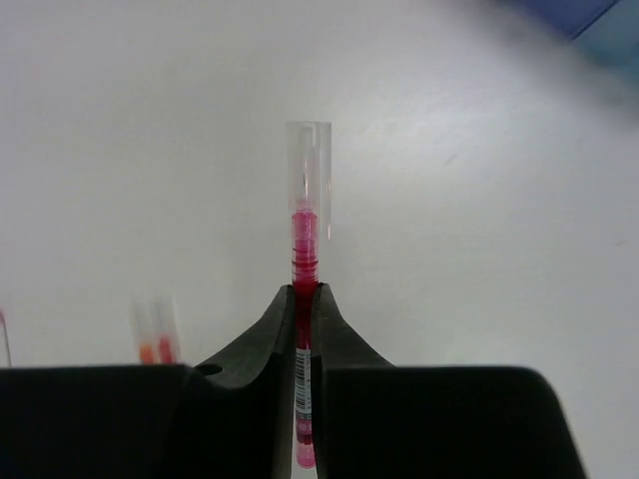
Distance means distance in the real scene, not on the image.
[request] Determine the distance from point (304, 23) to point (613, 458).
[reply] 36.0 cm
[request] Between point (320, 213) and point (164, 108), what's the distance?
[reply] 13.4 cm
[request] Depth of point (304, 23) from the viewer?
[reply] 26.8 cm
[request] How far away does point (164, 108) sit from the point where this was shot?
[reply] 27.8 cm
